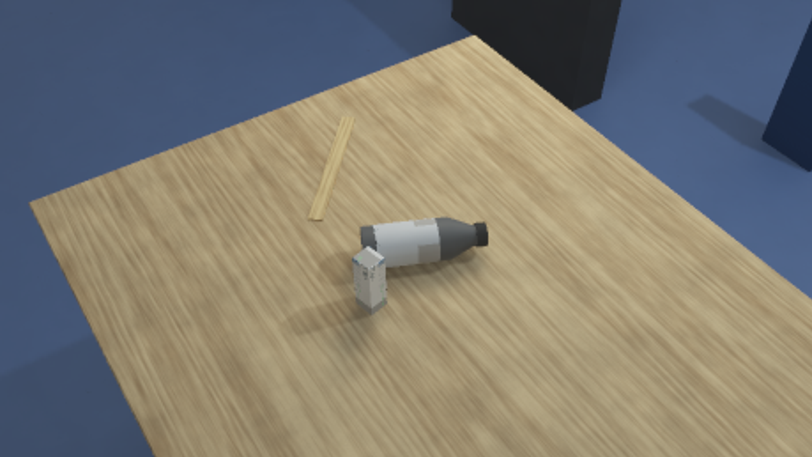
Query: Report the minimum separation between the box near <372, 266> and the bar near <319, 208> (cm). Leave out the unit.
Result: 13.6
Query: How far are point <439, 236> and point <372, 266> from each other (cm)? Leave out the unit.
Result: 11.2
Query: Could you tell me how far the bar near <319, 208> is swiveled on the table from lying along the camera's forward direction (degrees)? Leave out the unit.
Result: 10
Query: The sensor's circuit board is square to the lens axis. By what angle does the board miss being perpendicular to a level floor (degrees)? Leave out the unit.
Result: 45
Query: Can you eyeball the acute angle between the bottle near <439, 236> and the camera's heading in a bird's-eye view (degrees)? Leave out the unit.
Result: 82
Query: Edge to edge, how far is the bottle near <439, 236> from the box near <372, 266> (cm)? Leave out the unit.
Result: 2.1
